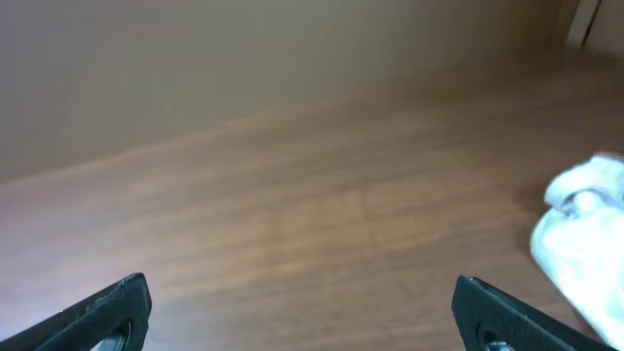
- Along the gripper's pointing direction, would the white garment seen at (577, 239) lie beyond a 9 centimeters advance? (Y/N)
= Y.
- Looking at the image, is the white garment situated on the gripper's left or right?
= right
